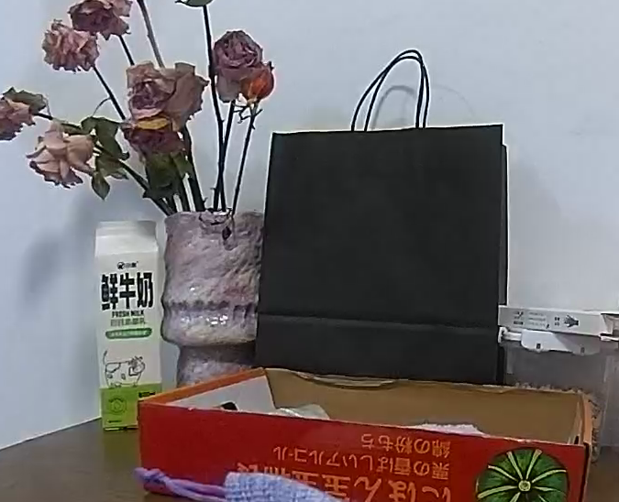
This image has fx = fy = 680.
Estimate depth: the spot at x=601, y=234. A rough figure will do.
71 cm.
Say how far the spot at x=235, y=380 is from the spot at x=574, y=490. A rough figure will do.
36 cm.
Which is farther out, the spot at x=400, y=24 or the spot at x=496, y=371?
The spot at x=400, y=24.
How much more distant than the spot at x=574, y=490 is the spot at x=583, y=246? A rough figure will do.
34 cm.
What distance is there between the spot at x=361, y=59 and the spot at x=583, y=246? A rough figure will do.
35 cm.
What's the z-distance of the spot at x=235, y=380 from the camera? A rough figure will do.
64 cm.
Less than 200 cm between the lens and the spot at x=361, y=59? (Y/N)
Y.
